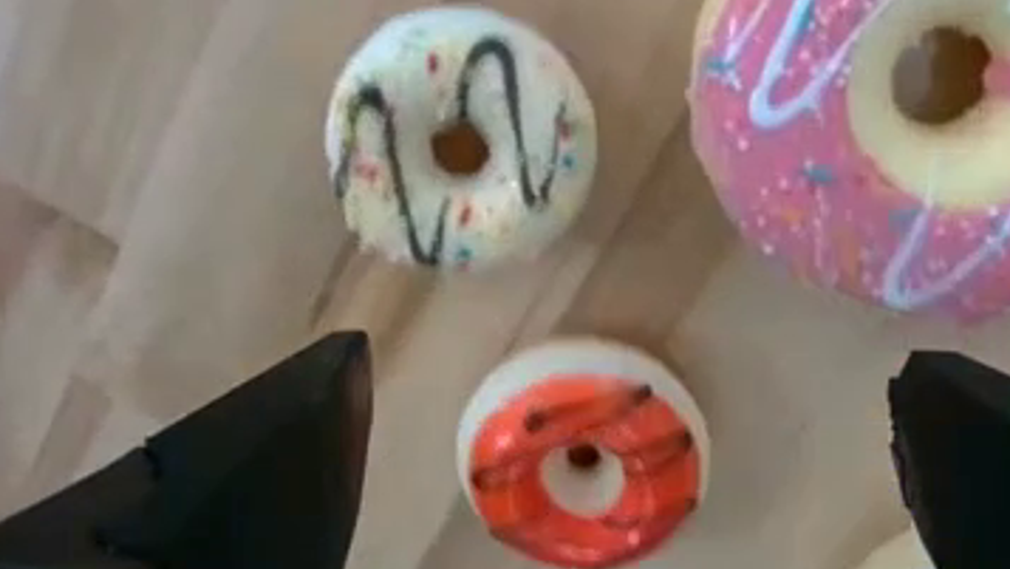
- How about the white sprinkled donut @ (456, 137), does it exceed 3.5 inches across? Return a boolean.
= False
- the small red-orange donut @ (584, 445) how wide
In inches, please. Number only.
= 1.8
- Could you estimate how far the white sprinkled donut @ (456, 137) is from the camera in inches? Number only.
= 6.6
